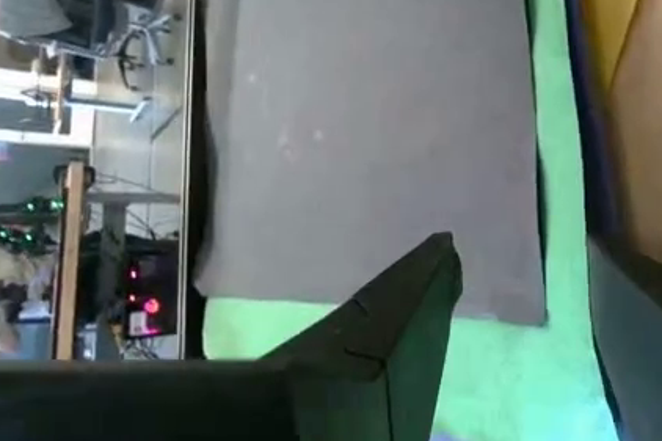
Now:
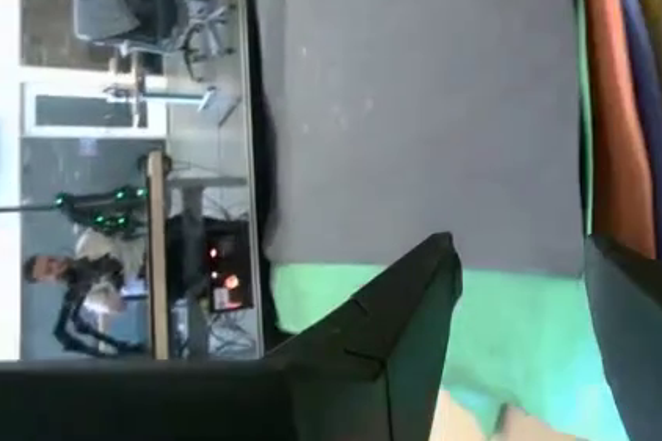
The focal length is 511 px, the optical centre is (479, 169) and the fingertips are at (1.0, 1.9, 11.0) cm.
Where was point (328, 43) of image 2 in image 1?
[279, 70]
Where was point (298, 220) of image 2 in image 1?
[235, 250]
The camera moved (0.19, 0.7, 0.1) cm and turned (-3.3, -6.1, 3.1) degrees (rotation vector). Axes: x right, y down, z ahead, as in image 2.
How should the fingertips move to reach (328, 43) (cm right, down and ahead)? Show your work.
In image 1: (279, 70)
Lens distortion: small
Corrected for the turn = (279, 70) rotated by (3.3, 6.1, -3.1) degrees = (332, 52)
Shift in y = 52 - 43 = 9 px, too small to triangulate
Depth ≈ 27.4 cm
Right of the camera = (x - centre x) * depth / focal length = (328 - 479) * 27.4 / 511 = -8.1 cm
Down from the camera = (y - centre y) * depth / focal length = (43 - 169) * 27.4 / 511 = -6.8 cm
From the fingertips = (right, down, depth) - fingertips = (-8.1, -6.8, 27.4) - (1.0, 1.9, 11.0) = (-9.1, -8.7, 16.4) cm
If I closed now, would that point be between the fingertips? no
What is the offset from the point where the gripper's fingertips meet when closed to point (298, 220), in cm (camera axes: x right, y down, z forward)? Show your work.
In image 1: (235, 250)
Lens distortion: small
Corrected for the turn = (235, 250) rotated by (3.3, 6.1, -3.1) degrees = (304, 228)
Shift in y = 228 - 220 = 8 px, too small to triangulate
Depth ≈ 31.8 cm
Right of the camera = (x - centre x) * depth / focal length = (298 - 479) * 31.8 / 511 = -11.3 cm
Down from the camera = (y - centre y) * depth / focal length = (220 - 169) * 31.8 / 511 = 3.2 cm
From the fingertips = (right, down, depth) - fingertips = (-11.3, 3.2, 31.8) - (1.0, 1.9, 11.0) = (-12.3, 1.3, 20.8) cm
If I closed now, would that point be between the fingertips? no
